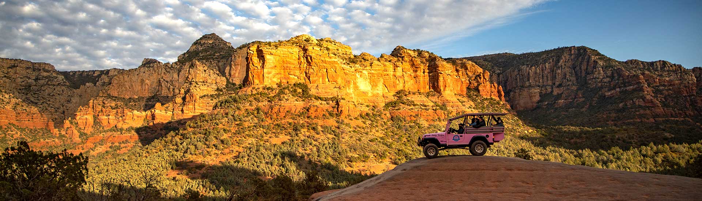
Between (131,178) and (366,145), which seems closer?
(131,178)

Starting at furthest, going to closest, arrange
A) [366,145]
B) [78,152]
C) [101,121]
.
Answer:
1. [101,121]
2. [78,152]
3. [366,145]

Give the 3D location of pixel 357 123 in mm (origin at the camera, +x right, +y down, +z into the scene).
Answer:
(1140, 4070, 58688)

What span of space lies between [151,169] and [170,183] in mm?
7799

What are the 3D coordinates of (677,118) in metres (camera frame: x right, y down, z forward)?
(64.69, 3.58, 65.25)

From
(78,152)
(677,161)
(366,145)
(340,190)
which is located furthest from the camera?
(78,152)

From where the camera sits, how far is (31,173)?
61.6ft

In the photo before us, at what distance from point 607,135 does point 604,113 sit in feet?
90.3

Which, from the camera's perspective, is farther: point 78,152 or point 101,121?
point 101,121

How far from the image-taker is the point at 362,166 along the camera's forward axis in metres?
44.8

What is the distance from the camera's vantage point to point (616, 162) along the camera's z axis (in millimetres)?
39469

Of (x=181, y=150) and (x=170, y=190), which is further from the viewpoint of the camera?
(x=181, y=150)

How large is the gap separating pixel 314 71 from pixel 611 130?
54.9m

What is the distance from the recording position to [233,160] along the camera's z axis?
41438 mm

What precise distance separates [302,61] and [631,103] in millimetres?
72700

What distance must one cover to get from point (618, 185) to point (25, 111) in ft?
337

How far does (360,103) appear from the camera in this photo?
6825 centimetres

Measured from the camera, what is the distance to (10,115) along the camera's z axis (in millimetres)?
70625

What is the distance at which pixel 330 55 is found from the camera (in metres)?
67.2

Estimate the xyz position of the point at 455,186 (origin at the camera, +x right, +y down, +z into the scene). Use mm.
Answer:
(2695, 2223, 8508)

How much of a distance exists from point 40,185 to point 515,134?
6810cm

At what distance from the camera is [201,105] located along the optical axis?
70438 millimetres

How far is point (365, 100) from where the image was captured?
70812mm
